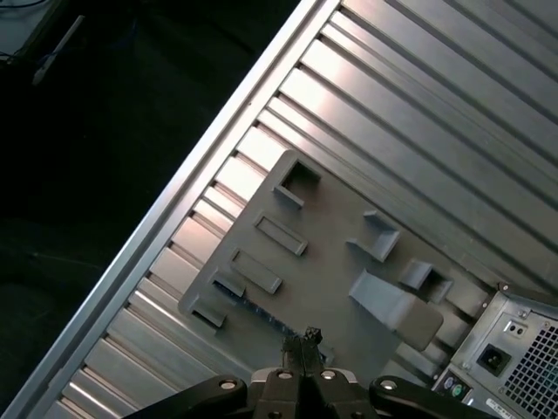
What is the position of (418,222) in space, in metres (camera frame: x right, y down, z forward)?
(0.152, 0.009, 0.372)

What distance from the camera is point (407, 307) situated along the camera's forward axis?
0.746 ft

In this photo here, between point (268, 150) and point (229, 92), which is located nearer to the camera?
point (268, 150)

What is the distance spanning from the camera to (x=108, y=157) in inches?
45.61

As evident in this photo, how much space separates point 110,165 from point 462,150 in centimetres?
109.9

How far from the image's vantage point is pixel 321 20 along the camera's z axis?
1.237 feet

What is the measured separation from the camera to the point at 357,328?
0.36 meters

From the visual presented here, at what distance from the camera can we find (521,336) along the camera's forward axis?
1.052 ft

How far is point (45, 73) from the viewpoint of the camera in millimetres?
973

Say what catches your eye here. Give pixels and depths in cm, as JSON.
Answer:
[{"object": "holder tray", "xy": [323, 262], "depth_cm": 36.3}]

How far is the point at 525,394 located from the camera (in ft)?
0.94

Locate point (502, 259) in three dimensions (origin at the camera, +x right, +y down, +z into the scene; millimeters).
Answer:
(246, 50, 374)

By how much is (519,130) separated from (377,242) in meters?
0.20

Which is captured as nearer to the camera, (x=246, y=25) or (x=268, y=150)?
(x=268, y=150)

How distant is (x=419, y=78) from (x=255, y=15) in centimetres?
99.1

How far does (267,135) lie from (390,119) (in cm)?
13.5

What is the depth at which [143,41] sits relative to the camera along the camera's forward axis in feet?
3.85
